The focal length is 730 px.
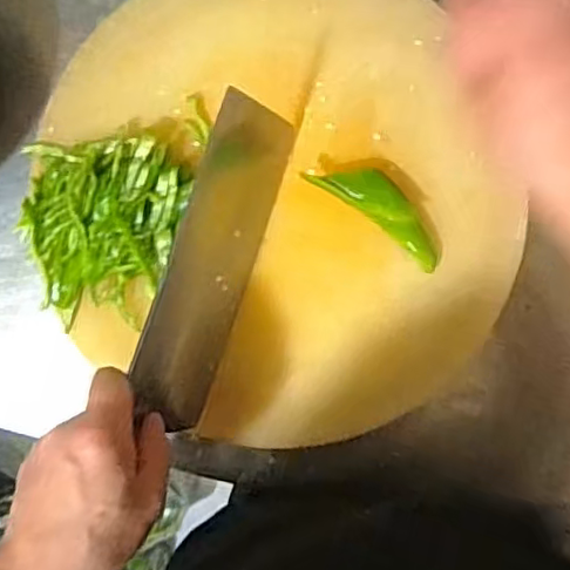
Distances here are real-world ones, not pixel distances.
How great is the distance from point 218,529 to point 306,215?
0.815ft

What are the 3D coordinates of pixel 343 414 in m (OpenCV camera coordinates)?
(0.042, 0.093, 0.549)

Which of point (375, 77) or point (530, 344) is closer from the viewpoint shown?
point (375, 77)

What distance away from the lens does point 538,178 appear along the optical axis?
0.360 metres

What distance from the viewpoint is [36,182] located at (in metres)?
0.535

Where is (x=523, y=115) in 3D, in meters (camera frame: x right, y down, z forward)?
(0.116, -0.083, 0.349)

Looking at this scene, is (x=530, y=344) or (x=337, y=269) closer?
(x=337, y=269)

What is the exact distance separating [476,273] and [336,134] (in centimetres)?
14.4

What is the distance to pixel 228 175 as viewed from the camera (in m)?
0.497

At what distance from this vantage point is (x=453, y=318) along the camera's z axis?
1.764 feet

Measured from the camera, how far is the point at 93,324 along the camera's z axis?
0.546 m

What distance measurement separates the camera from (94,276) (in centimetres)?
53.0

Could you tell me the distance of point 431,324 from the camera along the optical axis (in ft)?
1.764

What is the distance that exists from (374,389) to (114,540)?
0.714 feet

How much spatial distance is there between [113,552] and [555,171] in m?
0.305

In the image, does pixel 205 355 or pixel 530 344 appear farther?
pixel 530 344

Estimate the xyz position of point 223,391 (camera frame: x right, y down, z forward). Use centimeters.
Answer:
(-4.5, 7.6, 54.4)

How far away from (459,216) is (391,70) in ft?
0.389

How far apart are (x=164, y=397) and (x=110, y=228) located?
0.125 metres

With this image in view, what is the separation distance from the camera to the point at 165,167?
20.50 inches

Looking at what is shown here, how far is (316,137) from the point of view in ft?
1.752
